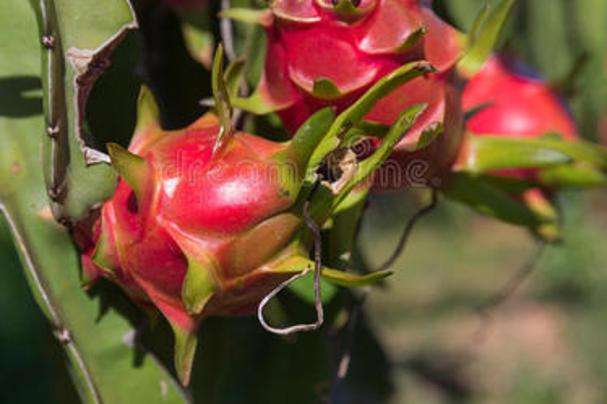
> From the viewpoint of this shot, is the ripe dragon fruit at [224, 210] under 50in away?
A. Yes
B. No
A.
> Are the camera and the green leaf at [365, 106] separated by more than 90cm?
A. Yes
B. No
B.
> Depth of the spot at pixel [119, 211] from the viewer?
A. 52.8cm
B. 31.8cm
A.
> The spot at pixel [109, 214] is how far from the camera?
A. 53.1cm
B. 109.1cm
A.
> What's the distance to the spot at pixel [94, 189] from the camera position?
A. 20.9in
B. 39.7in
A.
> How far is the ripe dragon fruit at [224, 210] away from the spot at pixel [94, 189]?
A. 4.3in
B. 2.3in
B.
